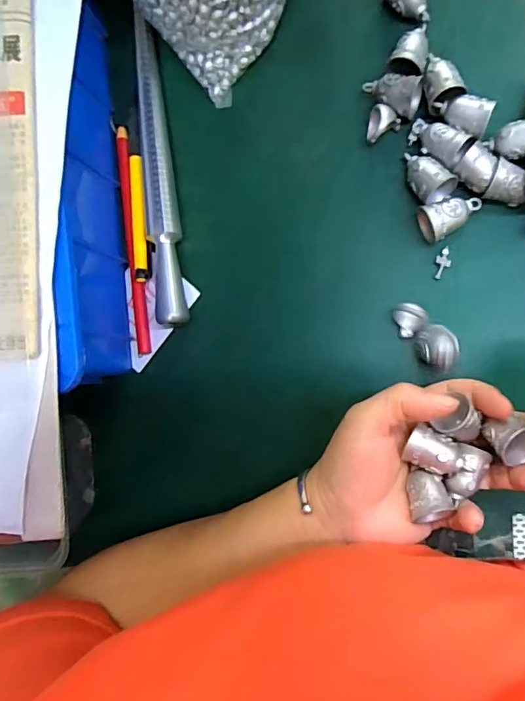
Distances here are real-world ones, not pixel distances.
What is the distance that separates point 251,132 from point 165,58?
0.08 meters

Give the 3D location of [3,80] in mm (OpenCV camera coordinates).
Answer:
(-134, -141, 273)

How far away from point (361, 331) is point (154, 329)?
147mm

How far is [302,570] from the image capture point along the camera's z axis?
21.8 cm

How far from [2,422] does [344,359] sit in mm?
206

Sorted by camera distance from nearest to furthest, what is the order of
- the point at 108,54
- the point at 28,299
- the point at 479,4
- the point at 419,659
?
the point at 419,659, the point at 28,299, the point at 479,4, the point at 108,54

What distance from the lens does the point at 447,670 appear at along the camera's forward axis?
175mm

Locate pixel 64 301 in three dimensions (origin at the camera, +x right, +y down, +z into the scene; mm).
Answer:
(-105, -26, 272)

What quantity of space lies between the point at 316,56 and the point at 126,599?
1.218 ft

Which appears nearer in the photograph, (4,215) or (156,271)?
(4,215)

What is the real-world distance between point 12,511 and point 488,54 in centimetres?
39.8

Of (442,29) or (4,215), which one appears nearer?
(4,215)

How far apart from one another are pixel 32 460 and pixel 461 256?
27.8cm

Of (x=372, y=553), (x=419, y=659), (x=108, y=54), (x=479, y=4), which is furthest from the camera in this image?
(x=108, y=54)

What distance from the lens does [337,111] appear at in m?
0.33

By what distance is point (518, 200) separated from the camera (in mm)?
287

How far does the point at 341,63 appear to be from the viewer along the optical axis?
13.20 inches

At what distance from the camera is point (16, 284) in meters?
0.27

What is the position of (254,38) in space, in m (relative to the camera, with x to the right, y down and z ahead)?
(-0.003, -0.206, 0.330)

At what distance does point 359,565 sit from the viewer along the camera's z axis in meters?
0.22

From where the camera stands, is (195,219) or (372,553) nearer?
(372,553)

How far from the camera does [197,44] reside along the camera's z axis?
0.33m

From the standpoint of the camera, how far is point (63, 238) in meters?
0.28
